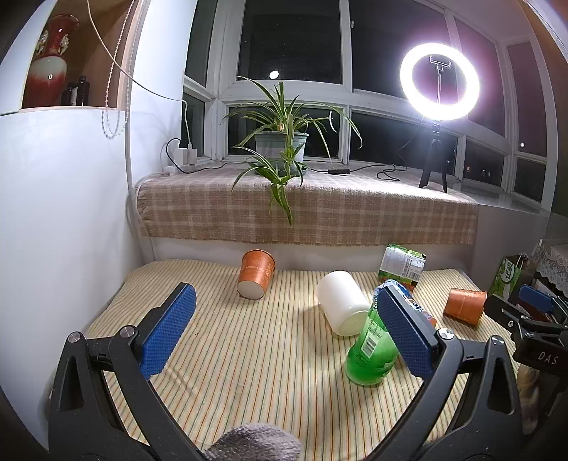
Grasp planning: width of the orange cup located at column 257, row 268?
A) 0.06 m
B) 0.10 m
A) 0.06 m
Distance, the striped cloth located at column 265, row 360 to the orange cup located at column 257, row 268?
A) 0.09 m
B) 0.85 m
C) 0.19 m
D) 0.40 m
C) 0.19 m
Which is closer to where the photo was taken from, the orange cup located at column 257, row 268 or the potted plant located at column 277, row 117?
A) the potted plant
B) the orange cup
B) the orange cup
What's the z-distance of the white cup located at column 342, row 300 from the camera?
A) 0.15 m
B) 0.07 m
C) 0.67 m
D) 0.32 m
D) 0.32 m
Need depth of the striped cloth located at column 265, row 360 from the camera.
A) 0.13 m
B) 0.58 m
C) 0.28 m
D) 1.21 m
C) 0.28 m
